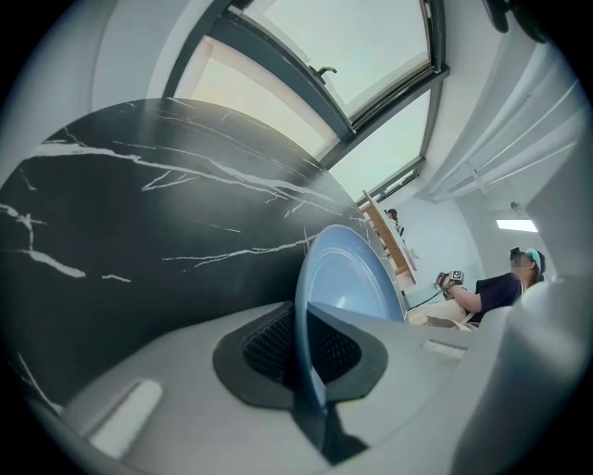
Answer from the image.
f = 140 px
Can you tell how far the plate at pixel (350, 278) is from the camera? No need to be exact.

0.18 meters.

From the camera's viewpoint, is the spot at pixel (355, 168) closer in than the spot at pixel (281, 123)?

No.

From the camera's viewpoint, is the spot at pixel (275, 153) closer in than the spot at pixel (371, 121)?

Yes.

Say the depth of the spot at pixel (390, 177). No need to be exact.

1.93 meters.

Tell me the distance from the viewpoint to the spot at pixel (295, 129). No need to be exact.

0.64 meters.

